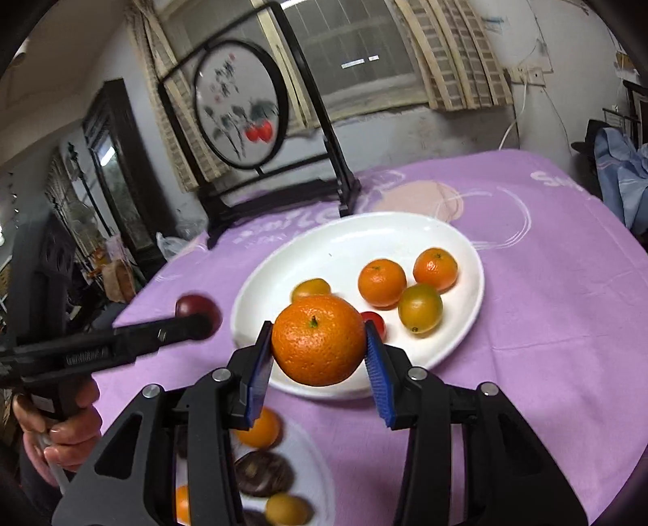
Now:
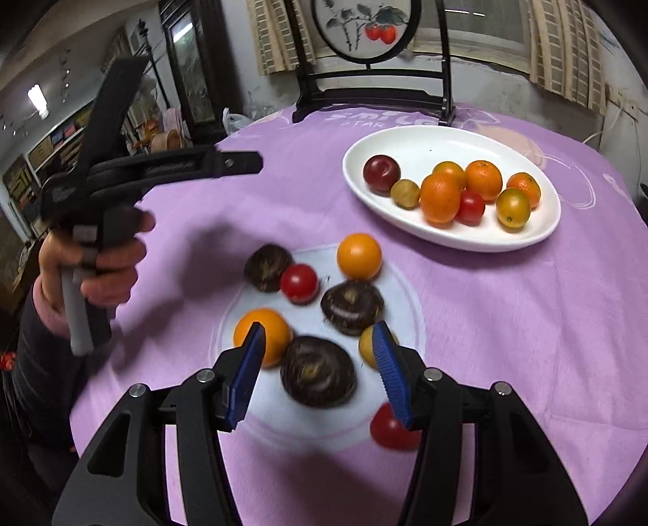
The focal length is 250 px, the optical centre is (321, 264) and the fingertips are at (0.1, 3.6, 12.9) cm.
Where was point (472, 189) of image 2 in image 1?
[368, 302]
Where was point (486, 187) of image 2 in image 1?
[383, 293]
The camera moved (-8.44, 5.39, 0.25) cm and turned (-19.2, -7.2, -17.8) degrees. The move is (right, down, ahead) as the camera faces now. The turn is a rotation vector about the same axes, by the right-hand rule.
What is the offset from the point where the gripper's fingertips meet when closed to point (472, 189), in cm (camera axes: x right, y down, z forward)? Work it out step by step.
Same point in image 1: (368, 302)
Lens distortion: too large to triangulate
Depth ≈ 21.5 cm
Right of the camera ≈ 15.6 cm
Down from the camera ≈ -7.7 cm
Offset = (right, down, depth) - fingertips = (15.6, -7.7, 21.5) - (0.1, 3.6, 12.9) = (15.5, -11.3, 8.6) cm
If I closed now, would that point be between the fingertips? no
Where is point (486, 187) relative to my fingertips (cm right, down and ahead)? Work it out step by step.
Same point in image 1: (383, 293)
Lens distortion: too large to triangulate
Depth ≈ 20.1 cm
Right of the camera ≈ 16.5 cm
Down from the camera ≈ -7.7 cm
Offset = (right, down, depth) - fingertips = (16.5, -7.7, 20.1) - (0.1, 3.6, 12.9) = (16.4, -11.3, 7.2) cm
If I closed now, would that point be between the fingertips? no
